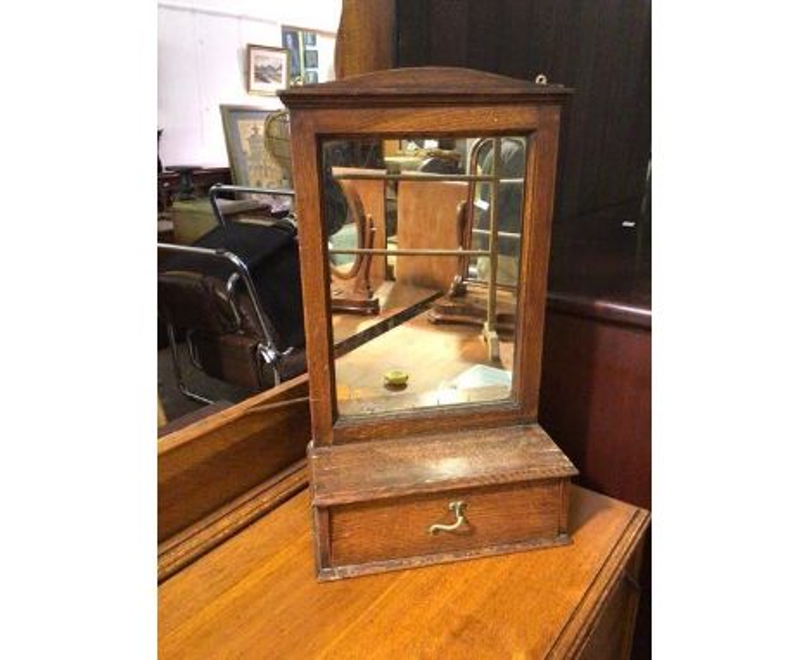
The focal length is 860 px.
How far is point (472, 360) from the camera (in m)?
1.136
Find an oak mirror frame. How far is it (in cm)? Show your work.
Location: (528, 266)
Endpoints: (407, 432), (441, 107)
Apparent size = √((441 - 407)² + (432 - 107)²) = 327 px
True size ≈ 37.9 cm
Depth = focal length · true size / apparent size = 860 · 37.9 / 327 = 99.7 cm
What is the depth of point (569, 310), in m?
1.180
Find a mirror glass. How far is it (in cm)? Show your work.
Location: (422, 268)
Endpoints: (412, 410), (429, 137)
Apparent size = √((429 - 412)² + (410 - 137)²) = 274 px
True size ≈ 34.9 cm
Depth = focal length · true size / apparent size = 860 · 34.9 / 274 = 109.5 cm
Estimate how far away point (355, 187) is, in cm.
102.0
